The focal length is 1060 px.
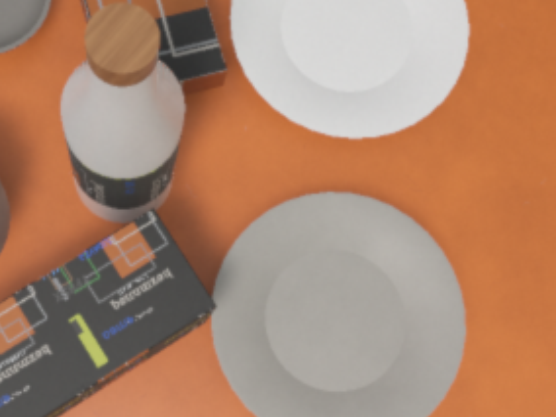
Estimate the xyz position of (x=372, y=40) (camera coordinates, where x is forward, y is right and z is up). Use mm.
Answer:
(676, 60, 107)

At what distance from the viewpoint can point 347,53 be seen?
0.672 metres

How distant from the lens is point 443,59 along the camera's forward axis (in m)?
0.671

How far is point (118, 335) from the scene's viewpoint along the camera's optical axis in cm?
53.6

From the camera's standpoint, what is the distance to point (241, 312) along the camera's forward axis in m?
0.622

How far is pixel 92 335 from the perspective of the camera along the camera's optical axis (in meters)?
0.534

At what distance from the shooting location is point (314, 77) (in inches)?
26.20

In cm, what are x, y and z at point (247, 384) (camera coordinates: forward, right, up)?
(61.1, -1.8, -10.1)

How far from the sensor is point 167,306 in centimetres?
54.2

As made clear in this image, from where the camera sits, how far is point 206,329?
2.059ft

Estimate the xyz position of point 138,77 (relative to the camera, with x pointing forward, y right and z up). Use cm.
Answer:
(42.3, -5.6, 5.3)

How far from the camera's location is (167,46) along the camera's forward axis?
24.76 inches
